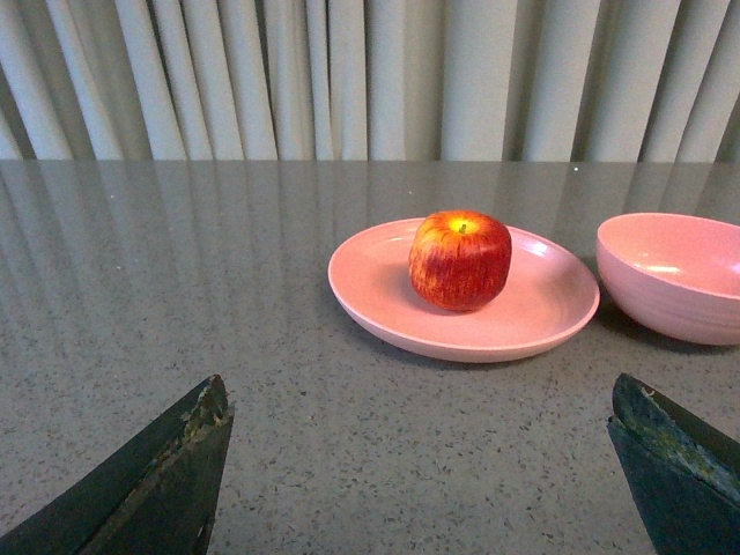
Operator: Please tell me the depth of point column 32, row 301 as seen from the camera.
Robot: Roughly 357 mm.
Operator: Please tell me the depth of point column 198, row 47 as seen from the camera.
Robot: Roughly 629 mm.
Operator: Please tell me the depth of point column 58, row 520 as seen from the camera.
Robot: Roughly 61 mm.
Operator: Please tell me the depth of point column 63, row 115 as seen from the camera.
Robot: Roughly 702 mm.
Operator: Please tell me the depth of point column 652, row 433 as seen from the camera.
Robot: Roughly 84 mm.
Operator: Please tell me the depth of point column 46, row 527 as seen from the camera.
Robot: Roughly 60 mm.
